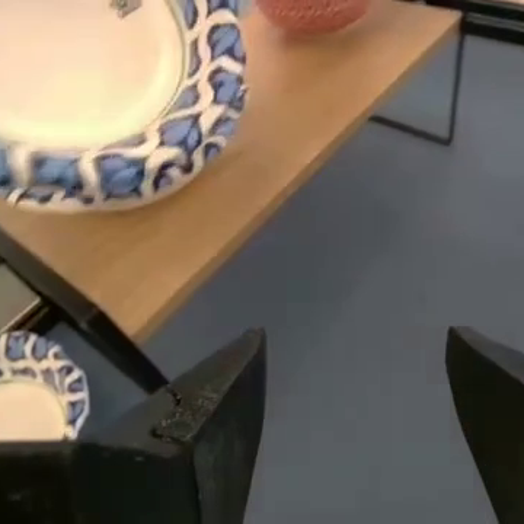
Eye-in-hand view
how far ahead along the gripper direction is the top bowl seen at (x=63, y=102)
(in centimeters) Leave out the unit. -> 18.7
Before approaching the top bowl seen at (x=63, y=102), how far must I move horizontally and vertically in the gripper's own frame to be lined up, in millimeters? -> left 155 / up 52
